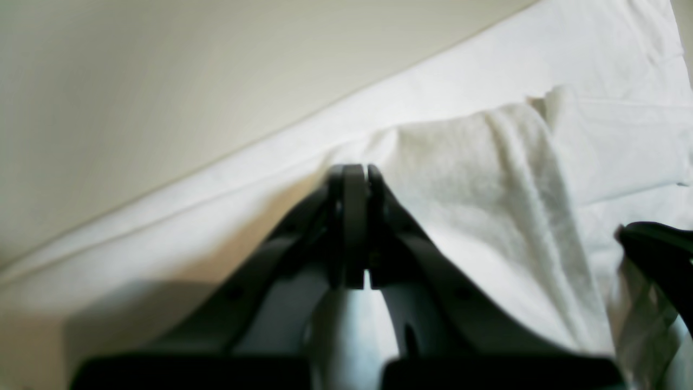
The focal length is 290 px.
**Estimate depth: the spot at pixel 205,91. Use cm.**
It's roughly 10.8 cm from the lens.

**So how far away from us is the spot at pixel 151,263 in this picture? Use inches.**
4.0 in from the camera.

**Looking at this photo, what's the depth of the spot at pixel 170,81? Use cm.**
It's roughly 10.4 cm from the lens.

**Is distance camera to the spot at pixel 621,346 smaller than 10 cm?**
No

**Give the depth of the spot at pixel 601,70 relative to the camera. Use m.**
Looks like 0.171 m.

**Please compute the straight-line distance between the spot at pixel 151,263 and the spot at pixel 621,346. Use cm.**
My estimate is 24.1 cm.

